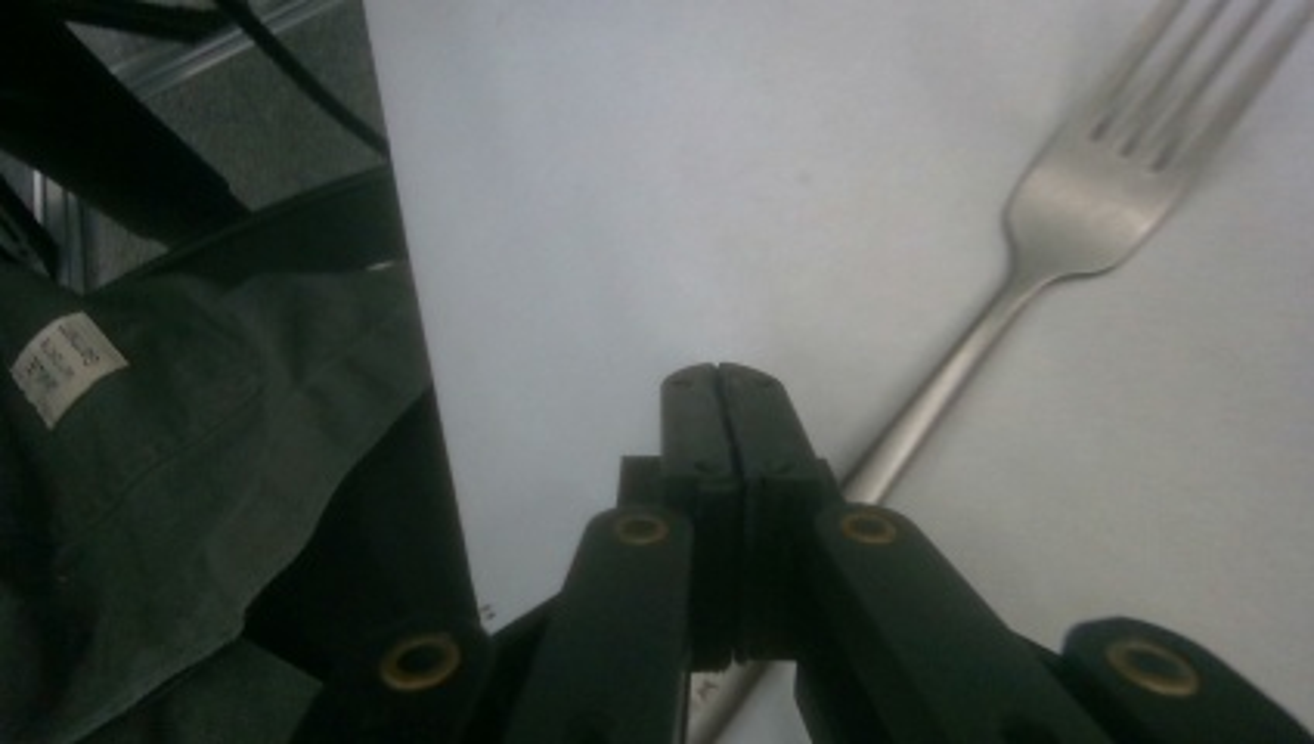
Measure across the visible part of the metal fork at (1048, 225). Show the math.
Real size ≈ 2.1 cm
Opposite edges: (1012, 196), (1104, 269)
Size in pixels = √((1104 - 1012)² + (269 - 196)²) = 117 px
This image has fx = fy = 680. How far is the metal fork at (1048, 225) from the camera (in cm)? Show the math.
Distance from the camera = focal length × real size / size in pixels = 680 × 2.1 / 117 = 12.2 cm
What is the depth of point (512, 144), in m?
0.15
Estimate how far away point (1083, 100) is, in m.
0.13
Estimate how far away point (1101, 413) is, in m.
0.11
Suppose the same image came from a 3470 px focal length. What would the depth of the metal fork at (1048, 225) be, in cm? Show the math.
Distance from the camera = focal length × real size / size in pixels = 3470 × 2.1 / 117 = 62.3 cm
